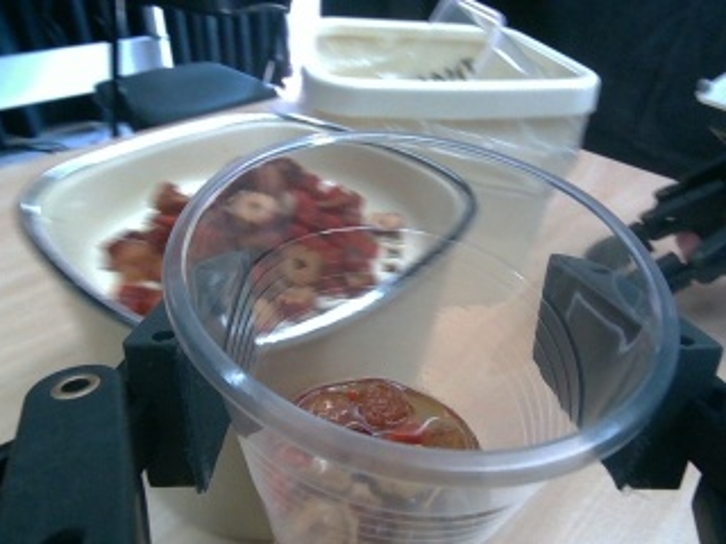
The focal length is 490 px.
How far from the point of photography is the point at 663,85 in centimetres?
114.6

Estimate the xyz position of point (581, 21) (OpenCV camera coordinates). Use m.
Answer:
(0.538, -0.618, 1.219)

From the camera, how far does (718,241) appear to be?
0.905ft

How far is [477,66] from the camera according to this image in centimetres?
37.7

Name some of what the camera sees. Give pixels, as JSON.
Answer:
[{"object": "clear plastic cup", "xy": [416, 372]}]

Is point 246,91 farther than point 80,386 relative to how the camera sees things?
Yes

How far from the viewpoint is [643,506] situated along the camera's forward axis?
0.23 meters

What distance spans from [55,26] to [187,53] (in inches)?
18.60

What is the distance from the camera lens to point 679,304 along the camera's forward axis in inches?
13.66

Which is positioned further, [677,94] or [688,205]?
[677,94]

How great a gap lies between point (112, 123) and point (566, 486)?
3.889 feet

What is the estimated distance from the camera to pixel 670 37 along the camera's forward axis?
1106 millimetres

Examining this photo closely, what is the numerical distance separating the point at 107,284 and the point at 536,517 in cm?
20.5

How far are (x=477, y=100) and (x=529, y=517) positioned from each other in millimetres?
196

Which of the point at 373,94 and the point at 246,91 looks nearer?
the point at 373,94

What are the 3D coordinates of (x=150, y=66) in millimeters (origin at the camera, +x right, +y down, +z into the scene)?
(-799, -771, 1823)

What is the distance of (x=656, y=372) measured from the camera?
0.07 metres

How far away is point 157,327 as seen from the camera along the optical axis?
0.08 meters
